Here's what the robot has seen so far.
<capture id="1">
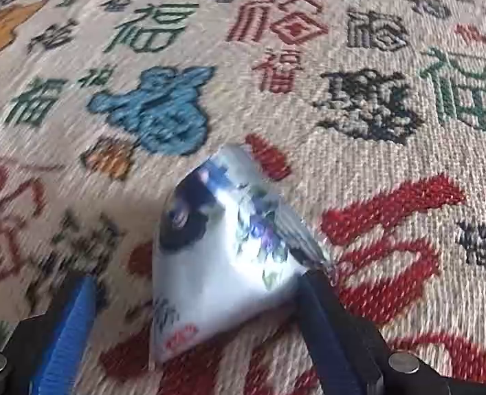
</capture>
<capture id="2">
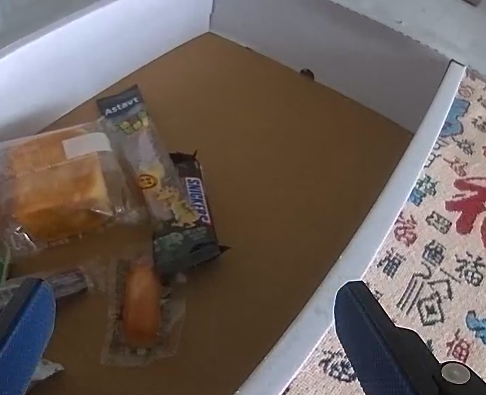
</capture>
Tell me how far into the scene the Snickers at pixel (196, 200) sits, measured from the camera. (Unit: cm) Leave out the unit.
32.2

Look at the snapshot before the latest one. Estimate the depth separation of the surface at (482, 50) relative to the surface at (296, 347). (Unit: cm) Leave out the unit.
7.9

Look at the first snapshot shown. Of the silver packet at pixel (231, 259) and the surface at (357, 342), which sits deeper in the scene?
silver packet at pixel (231, 259)

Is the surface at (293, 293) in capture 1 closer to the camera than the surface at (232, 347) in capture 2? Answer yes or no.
yes

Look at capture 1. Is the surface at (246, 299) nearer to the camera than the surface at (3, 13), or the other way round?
surface at (246, 299)

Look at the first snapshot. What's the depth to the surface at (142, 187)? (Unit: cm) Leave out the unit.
15.5

